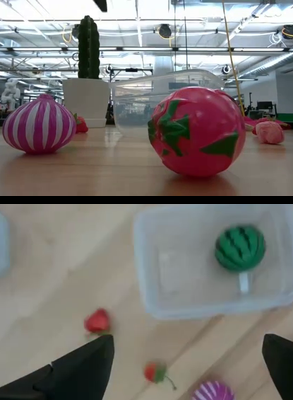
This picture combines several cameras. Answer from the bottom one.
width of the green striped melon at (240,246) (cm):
5.8
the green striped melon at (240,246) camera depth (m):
0.269
